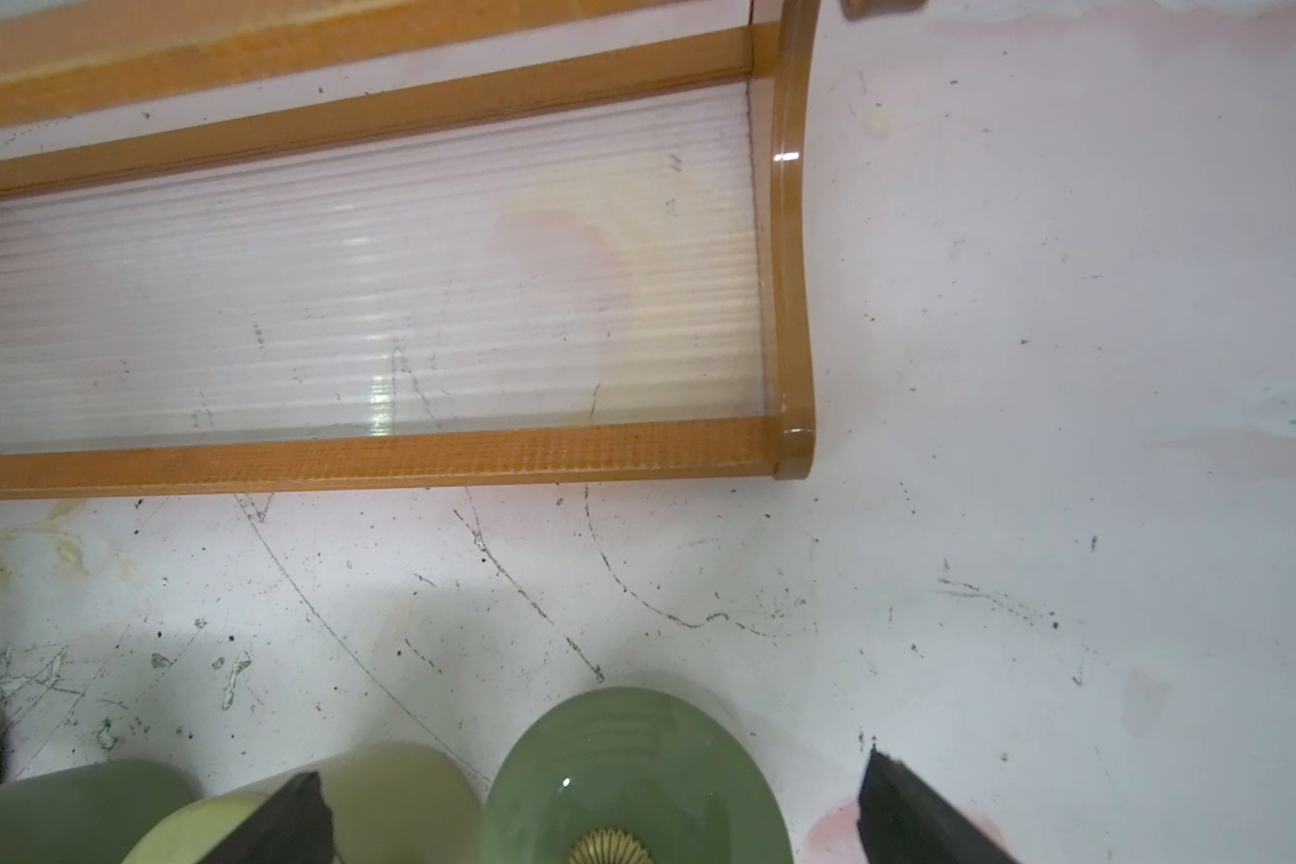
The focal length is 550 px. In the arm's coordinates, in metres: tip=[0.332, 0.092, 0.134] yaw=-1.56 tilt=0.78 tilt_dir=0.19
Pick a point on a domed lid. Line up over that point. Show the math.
Domed lid: at (628, 767)
Spot straight below the gripper: (626, 757)
Offset right in the image ≈ 0.001 m
Offset up in the image ≈ -0.002 m
Image right, in the arm's axes = (cos(yaw), sin(yaw)) = (cos(-1.56), sin(-1.56)) = (0.011, -1.000)
Image up, in the arm's axes = (-sin(yaw), cos(yaw)) = (1.000, 0.011)
Move = offset right × image right + offset up × image up = 0.001 × (0.011, -1.000) + (-0.002) × (1.000, 0.011) = (-0.002, -0.001) m
Goal = tip + move = (0.332, 0.092) + (-0.002, -0.001) = (0.330, 0.091) m
Length of the move = √((-0.002)² + (-0.001)²) = 0.002 m
Lined up before the move (within 0.02 m)? 0.002 < 0.02, so yes
